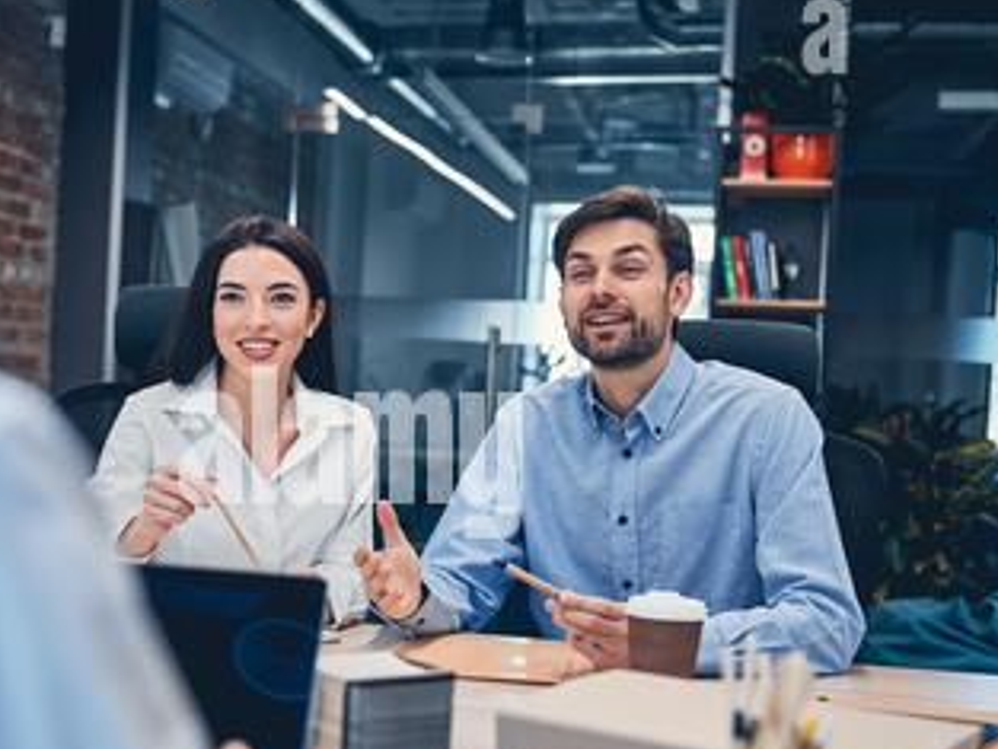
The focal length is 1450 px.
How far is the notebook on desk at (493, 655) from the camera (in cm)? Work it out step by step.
Opposite edges: (397, 649), (591, 666)
Actual size ≈ 24.7 cm
Size in the image = √((591 − 397)² + (666 − 649)²) = 195 px
Distance = focal length × actual size ÷ size in the image = 1450 × 24.7 ÷ 195 = 183.7 cm
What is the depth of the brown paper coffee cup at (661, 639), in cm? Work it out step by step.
Opposite edges: (666, 591), (666, 675)
Actual size ≈ 9.3 cm
Size in the image = 675 − 591 = 84 px
Distance = focal length × actual size ÷ size in the image = 1450 × 9.3 ÷ 84 = 160.5 cm
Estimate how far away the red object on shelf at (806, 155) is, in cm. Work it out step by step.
Opposite edges: (769, 155), (834, 155)
Actual size ≈ 22.0 cm
Size in the image = 834 − 769 = 65 px
Distance = focal length × actual size ÷ size in the image = 1450 × 22.0 ÷ 65 = 490.8 cm
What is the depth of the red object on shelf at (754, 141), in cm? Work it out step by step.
Opposite edges: (755, 111), (753, 181)
Actual size ≈ 23.6 cm
Size in the image = √((755 − 753)² + (181 − 111)²) = 70 px
Distance = focal length × actual size ÷ size in the image = 1450 × 23.6 ÷ 70 = 488.9 cm
